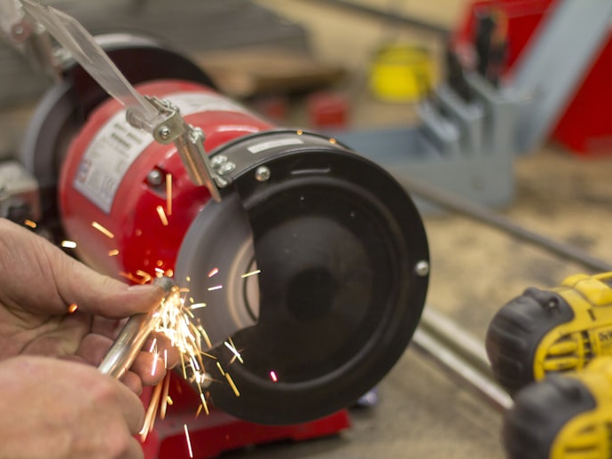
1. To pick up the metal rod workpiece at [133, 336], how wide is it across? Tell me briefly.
1.4 centimeters, roughly.
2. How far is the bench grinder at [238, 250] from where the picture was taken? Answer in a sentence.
I'd say 90.6 centimeters.
